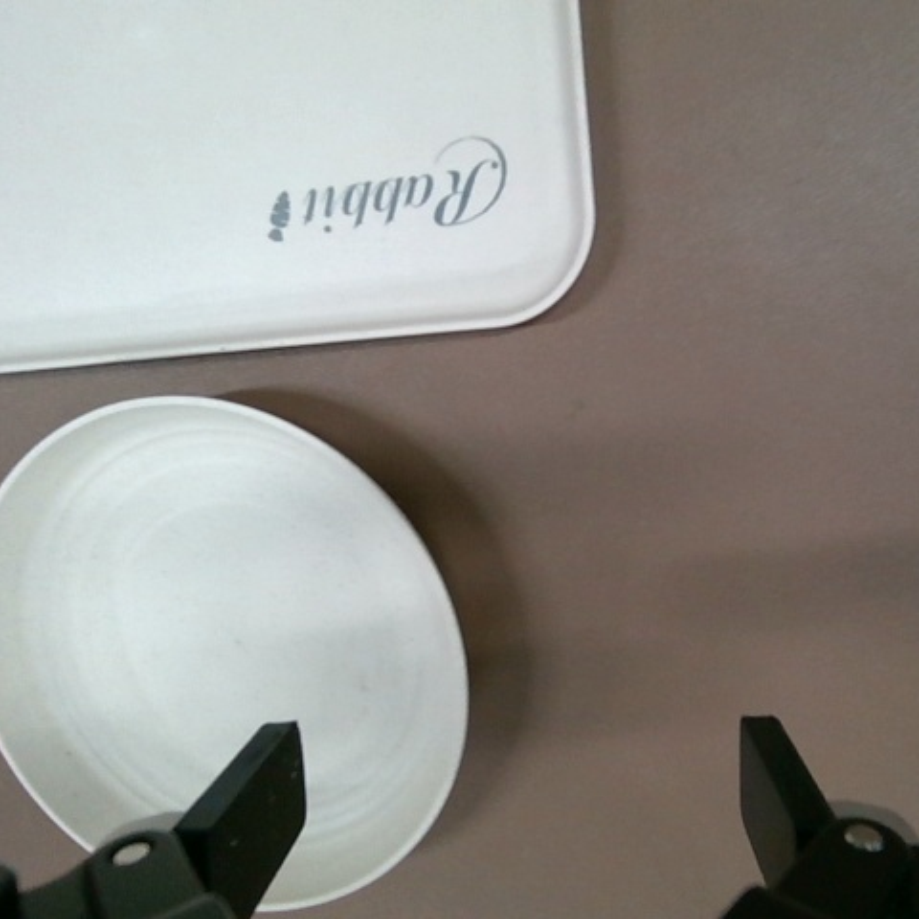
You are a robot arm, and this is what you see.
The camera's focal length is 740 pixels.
How far ahead of the fingertips, in the direction they point, is the plate at pixel column 190, row 575? Use mm. Tell me briefly.
122mm.
Which way should the end effector shift to line up with the plate at pixel column 190, row 575, left or right? Tell me briefly.
Left.
